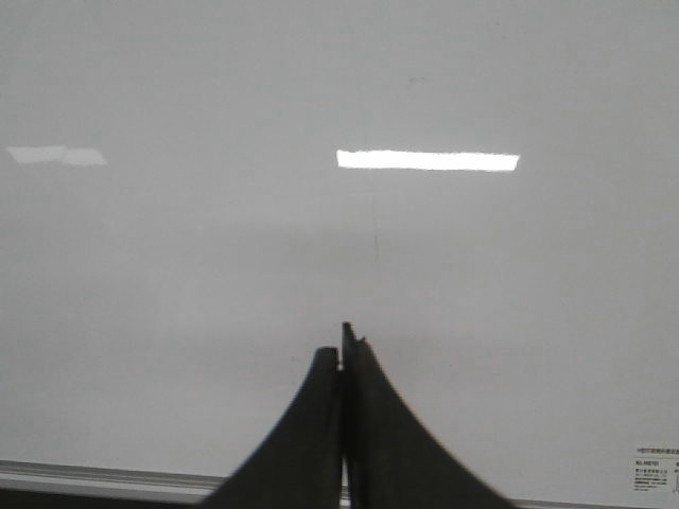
(1) I'd like the distance from the camera to the small label at x=653, y=467.
A) 45.1 cm
B) 30.7 cm
C) 97.3 cm
D) 66.2 cm
Solution: B
(2) How far is the small label at x=653, y=467 from the spot at pixel x=614, y=368?
A) 9.5 cm
B) 6.5 cm
C) 4.4 cm
D) 3.0 cm
Solution: B
(3) How do the spot at pixel x=323, y=315 and the spot at pixel x=329, y=443 compare, which is closer to the camera?
A) the spot at pixel x=329, y=443
B) the spot at pixel x=323, y=315
Solution: A
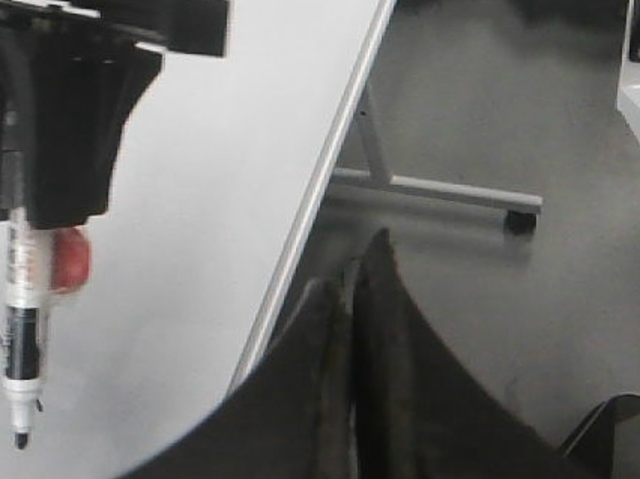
(4) I'd like the distance from the camera to the marker at x=21, y=332.
A) 27.0 cm
B) 53.2 cm
Solution: A
(5) How far is the spot at pixel x=217, y=216 from the spot at pixel x=68, y=147?
A) 29.5 cm
B) 15.0 cm
Solution: A
(6) How do the spot at pixel x=68, y=147 and the caster at x=520, y=221 compare, which is closer to the camera?
A) the caster at x=520, y=221
B) the spot at pixel x=68, y=147
Solution: B
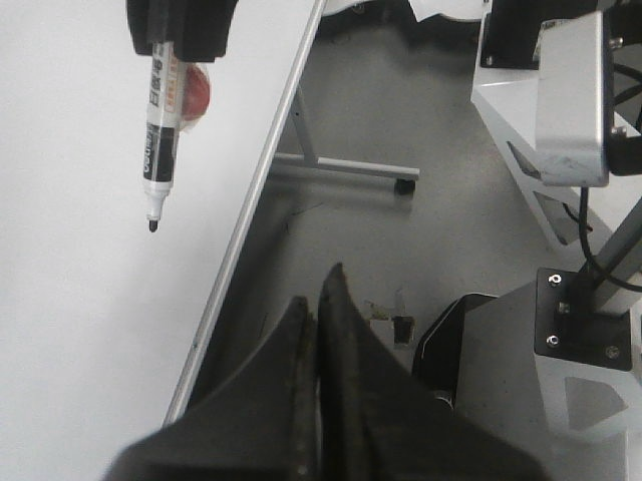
(7) I'd like the distance from the camera to the spot at pixel x=59, y=464.
A) 40.0 cm
B) 26.6 cm
C) 17.7 cm
Solution: A
(8) How far is the edge strip at x=242, y=230 from the marker at x=158, y=140?
A) 32.8 cm
B) 15.3 cm
C) 7.2 cm
D) 3.3 cm
Solution: A
(9) How do the marker at x=158, y=140 and the edge strip at x=242, y=230 compare, which is closer to the camera?
A) the marker
B) the edge strip
Solution: A
